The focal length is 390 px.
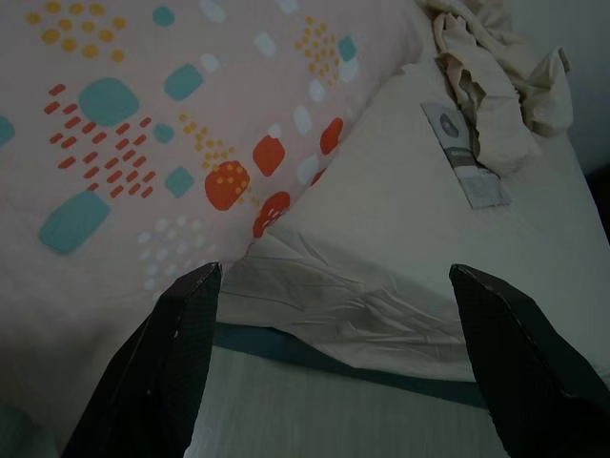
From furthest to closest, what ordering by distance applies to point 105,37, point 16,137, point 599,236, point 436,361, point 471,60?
1. point 599,236
2. point 471,60
3. point 436,361
4. point 105,37
5. point 16,137

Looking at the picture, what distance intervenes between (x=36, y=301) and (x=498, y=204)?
702 mm

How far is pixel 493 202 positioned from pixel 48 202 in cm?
67.4

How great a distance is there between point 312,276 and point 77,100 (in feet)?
0.996

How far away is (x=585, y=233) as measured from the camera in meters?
0.832

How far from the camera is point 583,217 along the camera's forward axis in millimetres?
862

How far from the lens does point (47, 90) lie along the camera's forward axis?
0.218m

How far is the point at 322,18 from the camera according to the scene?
0.357m

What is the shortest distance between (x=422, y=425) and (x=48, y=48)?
1.034 metres

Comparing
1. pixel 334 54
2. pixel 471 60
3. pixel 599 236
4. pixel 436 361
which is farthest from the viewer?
pixel 599 236

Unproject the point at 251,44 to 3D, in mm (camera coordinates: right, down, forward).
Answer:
(-42, -141, 296)

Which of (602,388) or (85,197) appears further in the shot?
(85,197)

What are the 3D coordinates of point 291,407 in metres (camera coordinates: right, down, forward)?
(-0.029, 0.382, 0.792)

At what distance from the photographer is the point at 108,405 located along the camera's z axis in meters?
0.064

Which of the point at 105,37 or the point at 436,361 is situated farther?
the point at 436,361

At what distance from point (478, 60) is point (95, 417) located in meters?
0.868

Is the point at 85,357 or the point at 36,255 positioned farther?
the point at 85,357

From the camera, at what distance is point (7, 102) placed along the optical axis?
209 millimetres

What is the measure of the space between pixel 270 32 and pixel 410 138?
371mm

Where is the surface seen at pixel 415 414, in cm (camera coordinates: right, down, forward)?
(27.3, 46.9, 93.7)

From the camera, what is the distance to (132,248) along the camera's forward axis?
9.36 inches

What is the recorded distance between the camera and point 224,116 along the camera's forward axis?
27.4cm

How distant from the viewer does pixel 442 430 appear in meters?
0.956
